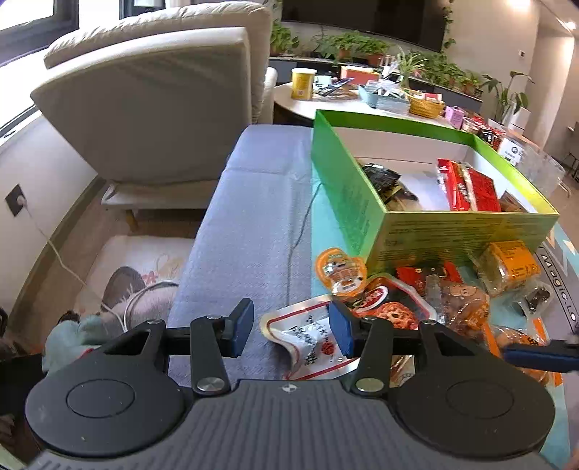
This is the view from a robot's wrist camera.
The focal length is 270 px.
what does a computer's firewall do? blocks unwanted network traffic
the depth at the dark packet @ <384, 177>, in millimeters? Just the number. 276
Is the spot @ <340, 269> out past 80 millimeters from the camera? True or false? True.
How much more remote from the camera is the spot @ <362, 105> than the orange packet @ <510, 260>, in millimeters? Just the number. 735
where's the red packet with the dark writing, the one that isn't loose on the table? it's inside the open green box.
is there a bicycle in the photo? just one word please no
Check the photo: how much farther is the red packet @ <470, 186> than the green box @ <449, 231>, in millimeters? Just the number. 72
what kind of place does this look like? it looks like an indoor living space with a big padded chair, a tv and lots of plants.
